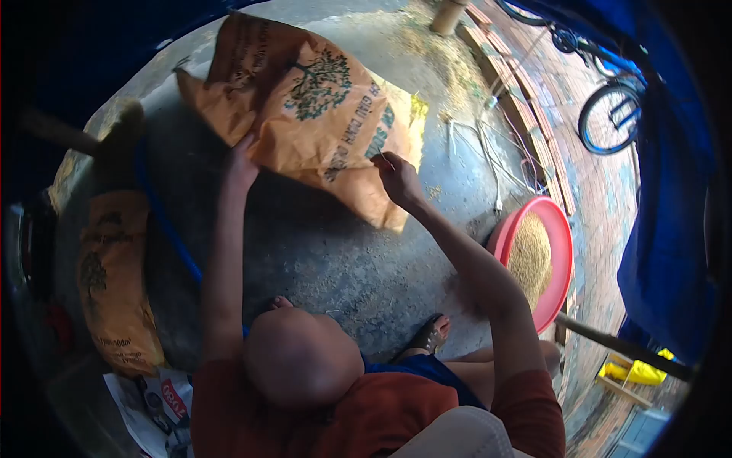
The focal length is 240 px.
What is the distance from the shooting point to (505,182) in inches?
27.57

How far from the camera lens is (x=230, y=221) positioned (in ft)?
1.083

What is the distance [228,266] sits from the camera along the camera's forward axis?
31.2 cm

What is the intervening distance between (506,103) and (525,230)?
471 millimetres

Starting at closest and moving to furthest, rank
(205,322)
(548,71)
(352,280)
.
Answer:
(205,322) → (352,280) → (548,71)

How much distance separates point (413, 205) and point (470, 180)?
1.290 feet

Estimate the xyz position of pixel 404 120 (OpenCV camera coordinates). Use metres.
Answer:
(0.105, -0.280, 0.559)

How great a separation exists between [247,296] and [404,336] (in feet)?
1.398

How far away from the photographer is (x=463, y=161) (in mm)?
645

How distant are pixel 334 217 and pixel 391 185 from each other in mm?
208

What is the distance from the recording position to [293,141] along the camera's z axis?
15.50 inches

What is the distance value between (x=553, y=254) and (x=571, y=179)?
481 millimetres

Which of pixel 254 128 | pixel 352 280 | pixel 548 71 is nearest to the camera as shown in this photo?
pixel 254 128

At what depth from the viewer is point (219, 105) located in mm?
309

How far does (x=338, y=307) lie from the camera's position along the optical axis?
556 mm

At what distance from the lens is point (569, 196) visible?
0.703 meters

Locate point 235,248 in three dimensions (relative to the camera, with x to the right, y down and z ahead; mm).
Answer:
(-204, 33, 331)

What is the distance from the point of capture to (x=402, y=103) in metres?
0.566

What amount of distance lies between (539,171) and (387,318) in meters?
0.739

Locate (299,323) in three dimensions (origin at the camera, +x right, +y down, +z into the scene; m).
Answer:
(-0.058, 0.086, 0.196)

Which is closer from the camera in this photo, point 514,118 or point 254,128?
point 254,128

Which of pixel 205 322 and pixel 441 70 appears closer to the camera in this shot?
pixel 205 322

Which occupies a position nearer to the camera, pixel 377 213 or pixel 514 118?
pixel 377 213
